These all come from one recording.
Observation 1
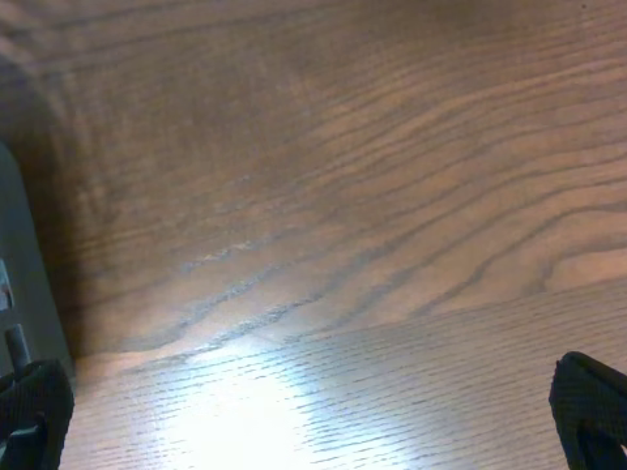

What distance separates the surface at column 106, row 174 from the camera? 0.26 m.
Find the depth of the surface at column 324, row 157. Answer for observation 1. 0.25 m.
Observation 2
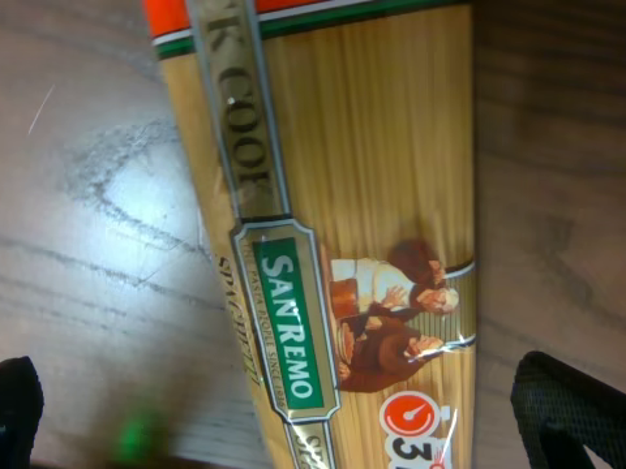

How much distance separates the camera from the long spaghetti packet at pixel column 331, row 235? 0.12 m.
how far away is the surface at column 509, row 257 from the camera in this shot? 0.16 m.
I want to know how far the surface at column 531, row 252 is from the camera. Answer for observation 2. 0.16 m.
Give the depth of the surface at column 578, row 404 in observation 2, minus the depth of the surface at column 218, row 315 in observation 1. -0.19 m.
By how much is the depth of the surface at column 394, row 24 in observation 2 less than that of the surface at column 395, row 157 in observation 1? 0.14 m.
